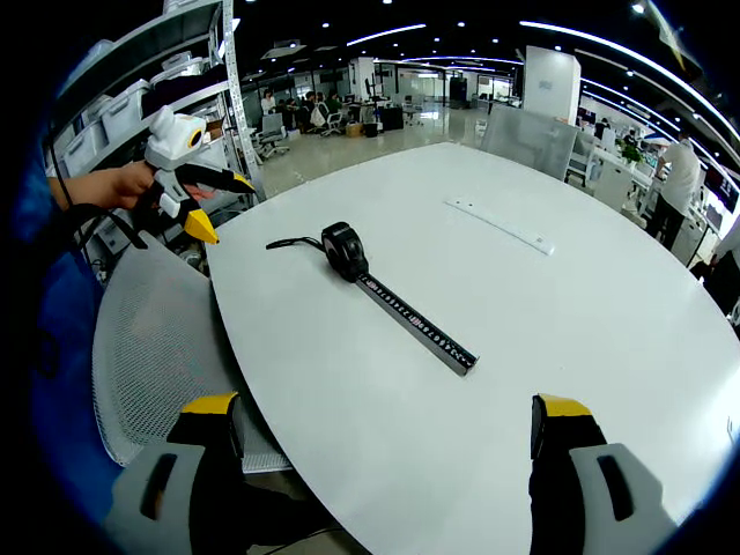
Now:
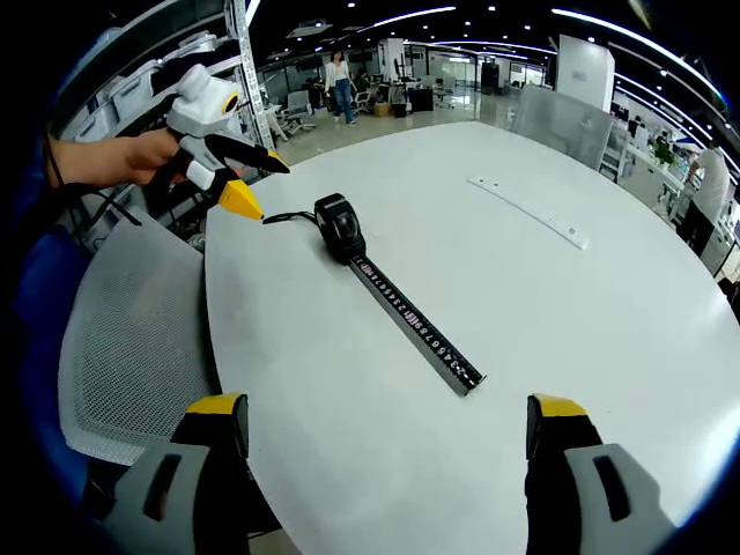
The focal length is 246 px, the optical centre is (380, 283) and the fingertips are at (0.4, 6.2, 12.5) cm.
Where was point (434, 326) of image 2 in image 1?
[433, 324]
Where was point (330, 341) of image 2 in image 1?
[349, 346]
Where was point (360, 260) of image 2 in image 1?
[364, 278]
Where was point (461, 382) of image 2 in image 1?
[461, 364]
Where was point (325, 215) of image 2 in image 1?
[334, 241]
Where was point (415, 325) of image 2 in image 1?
[419, 326]
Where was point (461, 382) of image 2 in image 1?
[460, 365]
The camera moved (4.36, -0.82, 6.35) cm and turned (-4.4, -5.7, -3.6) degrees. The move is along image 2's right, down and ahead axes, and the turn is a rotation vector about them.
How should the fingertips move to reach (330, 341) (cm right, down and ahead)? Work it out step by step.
Match in image 1: (349, 346)
Lens distortion: small
Corrected for the turn = (349, 346) rotated by (4.4, 5.7, 3.6) degrees = (371, 325)
Parallax in x = 371 - 330 = 41 px
Pixels from centre = 371 - 380 = -9 px
Depth = (focal length * move right - pixels from centre * move ahead) / parallax = (246 * 4.36 - (-9) * 6.35) / 41 = (1072.56 - (-57.15)) / 41 = 1129.71 / 41 = 27.6 cm
Right of the camera ≈ -5.8 cm
Down from the camera ≈ 6.8 cm
Offset = (right, down, depth) - fingertips = (-5.8, 6.8, 27.6) - (0.4, 6.2, 12.5) = (-6.2, 0.6, 15.1) cm
Is that point where the fingertips would close? no
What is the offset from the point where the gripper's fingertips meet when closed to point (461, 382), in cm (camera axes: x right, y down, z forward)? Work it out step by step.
Match in image 1: (461, 364)
Lens distortion: small
Corrected for the turn = (461, 364) rotated by (4.4, 5.7, 3.6) degrees = (482, 352)
Parallax in y = 352 - 382 = -30 px
Pixels from centre = 352 - 283 = 69 px
Depth = (focal length * move down - pixels from centre * move ahead) / parallax = (246 * (-0.82) - 69 * 6.35) / (-30) = (-201.72 - 438.15) / (-30) = -639.87 / (-30) = 21.3 cm
Right of the camera ≈ 7.8 cm
Down from the camera ≈ 9.5 cm
Offset = (right, down, depth) - fingertips = (7.8, 9.5, 21.3) - (0.4, 6.2, 12.5) = (7.4, 3.3, 8.8) cm
Is that point where the fingertips would close? no
